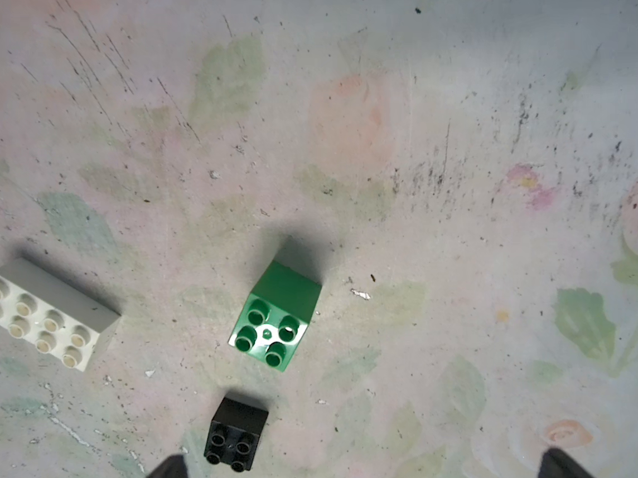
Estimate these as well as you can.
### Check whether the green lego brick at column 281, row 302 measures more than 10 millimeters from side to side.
yes

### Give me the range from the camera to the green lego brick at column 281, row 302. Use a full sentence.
The distance between the lens and the green lego brick at column 281, row 302 is 18.4 centimeters.

